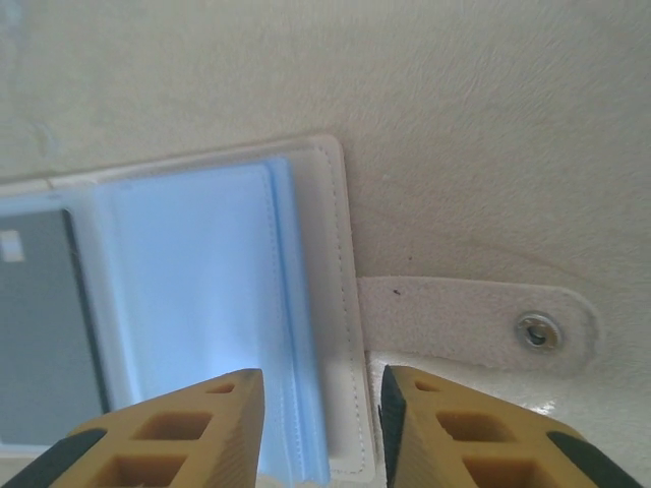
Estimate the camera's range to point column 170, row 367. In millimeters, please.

Close to 132 millimeters.

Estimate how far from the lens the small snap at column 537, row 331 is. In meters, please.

Estimated at 0.11 meters.

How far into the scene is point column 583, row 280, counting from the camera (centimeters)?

Maybe 10 centimeters.

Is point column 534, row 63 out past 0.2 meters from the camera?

no

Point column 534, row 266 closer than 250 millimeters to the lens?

yes

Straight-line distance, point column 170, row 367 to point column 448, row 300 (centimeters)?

About 9 centimeters.

